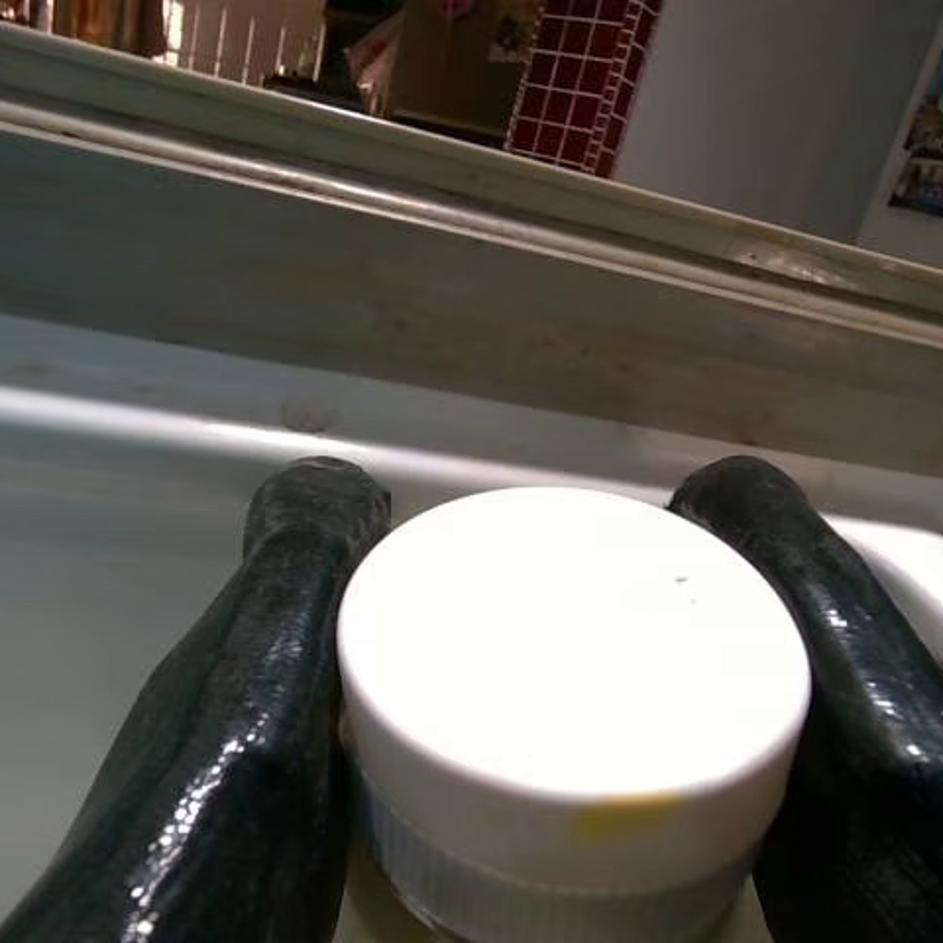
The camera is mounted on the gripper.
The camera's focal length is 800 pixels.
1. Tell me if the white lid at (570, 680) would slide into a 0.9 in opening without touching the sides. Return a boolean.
False
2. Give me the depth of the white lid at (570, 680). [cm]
Looks like 6.1 cm.
